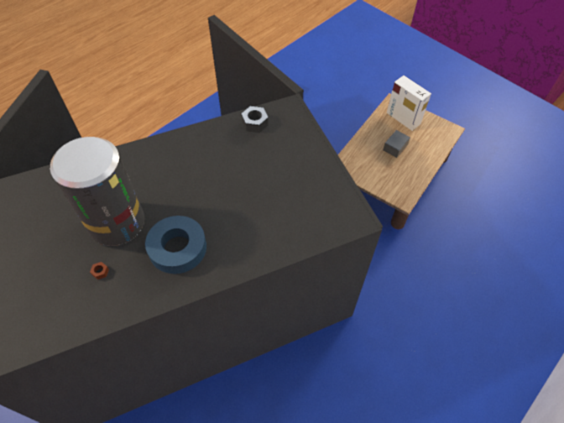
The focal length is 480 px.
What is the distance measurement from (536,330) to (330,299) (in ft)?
1.268

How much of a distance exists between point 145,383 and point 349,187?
0.388 meters

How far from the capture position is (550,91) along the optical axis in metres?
1.680

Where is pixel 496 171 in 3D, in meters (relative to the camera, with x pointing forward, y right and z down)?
(1.003, 0.453, -0.084)

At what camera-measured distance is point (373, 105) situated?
110.8 centimetres

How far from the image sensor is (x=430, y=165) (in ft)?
2.973

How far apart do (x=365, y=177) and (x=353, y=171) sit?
0.082ft

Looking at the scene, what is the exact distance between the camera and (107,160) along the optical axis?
488mm

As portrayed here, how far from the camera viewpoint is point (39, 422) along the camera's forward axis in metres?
0.631

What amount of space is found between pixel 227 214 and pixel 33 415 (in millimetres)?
344

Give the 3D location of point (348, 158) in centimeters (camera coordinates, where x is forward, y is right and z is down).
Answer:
(91.5, 12.7, -10.2)

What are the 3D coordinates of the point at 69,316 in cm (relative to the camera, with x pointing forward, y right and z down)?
(52.5, -22.7, 11.3)

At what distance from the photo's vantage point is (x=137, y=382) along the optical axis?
65.9cm

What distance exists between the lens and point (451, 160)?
3.341 feet

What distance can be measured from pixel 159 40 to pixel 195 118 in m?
1.293

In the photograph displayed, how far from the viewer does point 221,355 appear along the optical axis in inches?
28.04

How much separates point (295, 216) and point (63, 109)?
1.487 ft

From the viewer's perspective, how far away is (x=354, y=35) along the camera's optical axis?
1.248 meters
